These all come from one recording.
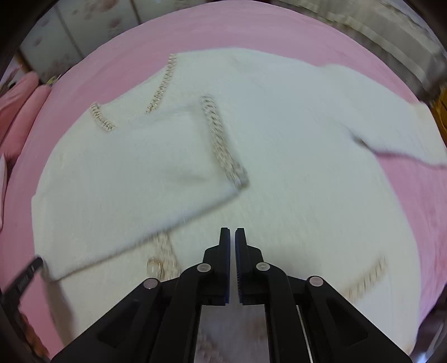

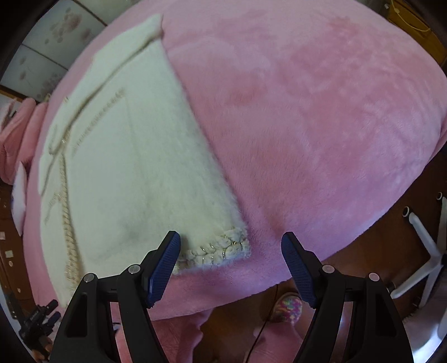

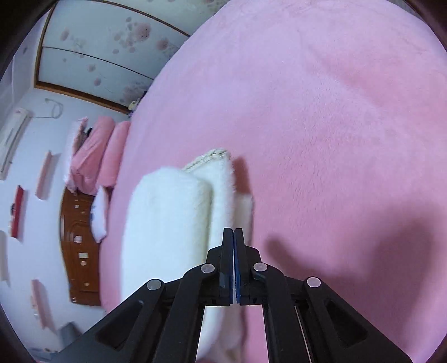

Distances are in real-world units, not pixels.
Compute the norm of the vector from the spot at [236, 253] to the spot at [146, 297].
The direct distance between the spot at [236, 253] and the spot at [146, 297] works out to 54 mm.
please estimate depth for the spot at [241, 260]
From the lens, the spot at [241, 260] is about 86 mm away.
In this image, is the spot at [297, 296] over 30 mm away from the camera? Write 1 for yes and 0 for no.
1
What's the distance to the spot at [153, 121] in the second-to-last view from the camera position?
From where the picture was taken, the spot at [153, 121] in the second-to-last view is about 141 mm away.
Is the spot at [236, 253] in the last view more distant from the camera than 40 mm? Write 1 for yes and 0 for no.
1
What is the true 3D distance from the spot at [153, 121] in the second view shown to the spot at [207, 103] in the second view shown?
The direct distance between the spot at [153, 121] in the second view shown and the spot at [207, 103] in the second view shown works out to 52 mm.
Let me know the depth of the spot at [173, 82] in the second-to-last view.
The z-distance from the camera to the spot at [173, 82] in the second-to-last view is 144 mm.
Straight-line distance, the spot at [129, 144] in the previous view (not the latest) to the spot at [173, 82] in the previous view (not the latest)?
Going straight from the spot at [129, 144] in the previous view (not the latest) to the spot at [173, 82] in the previous view (not the latest) covers 76 mm.
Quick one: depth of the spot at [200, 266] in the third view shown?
The distance between the lens and the spot at [200, 266] in the third view shown is 79 mm.
